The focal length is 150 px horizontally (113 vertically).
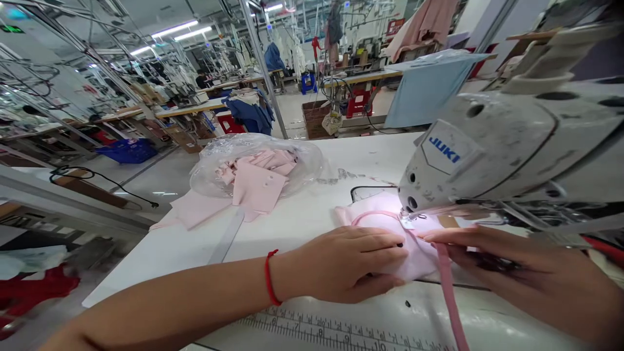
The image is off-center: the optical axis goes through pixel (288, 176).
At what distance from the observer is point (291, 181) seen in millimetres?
329

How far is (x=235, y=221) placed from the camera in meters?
0.29

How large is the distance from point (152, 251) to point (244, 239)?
6.65 inches

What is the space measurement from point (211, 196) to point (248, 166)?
0.408 feet

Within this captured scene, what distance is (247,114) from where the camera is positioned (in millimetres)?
1472

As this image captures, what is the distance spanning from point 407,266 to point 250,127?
71.72 inches

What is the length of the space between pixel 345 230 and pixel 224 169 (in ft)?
0.92

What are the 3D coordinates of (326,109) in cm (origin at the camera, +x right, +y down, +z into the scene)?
(39.9, -92.2, 159.0)

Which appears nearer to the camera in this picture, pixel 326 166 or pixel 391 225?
pixel 391 225

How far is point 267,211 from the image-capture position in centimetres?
29.2

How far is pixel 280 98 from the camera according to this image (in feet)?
12.13

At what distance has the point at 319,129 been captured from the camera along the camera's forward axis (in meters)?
1.80

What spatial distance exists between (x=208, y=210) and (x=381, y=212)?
326mm

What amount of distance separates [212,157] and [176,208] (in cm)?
16.8

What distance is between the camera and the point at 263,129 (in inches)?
64.30

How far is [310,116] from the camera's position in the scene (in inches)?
65.09

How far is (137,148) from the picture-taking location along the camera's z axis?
270.6 centimetres

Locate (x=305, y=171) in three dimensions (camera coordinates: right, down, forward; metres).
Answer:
(0.039, -0.013, 0.357)

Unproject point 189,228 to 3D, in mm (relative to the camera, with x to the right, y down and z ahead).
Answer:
(-189, 135, 289)
